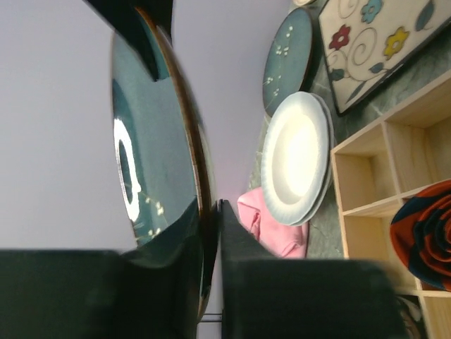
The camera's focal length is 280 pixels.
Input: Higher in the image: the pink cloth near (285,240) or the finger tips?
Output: the finger tips
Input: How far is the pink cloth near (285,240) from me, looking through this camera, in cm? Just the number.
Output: 47.2
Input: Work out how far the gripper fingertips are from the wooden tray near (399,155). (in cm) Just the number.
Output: 19.4
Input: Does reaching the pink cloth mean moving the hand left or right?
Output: right
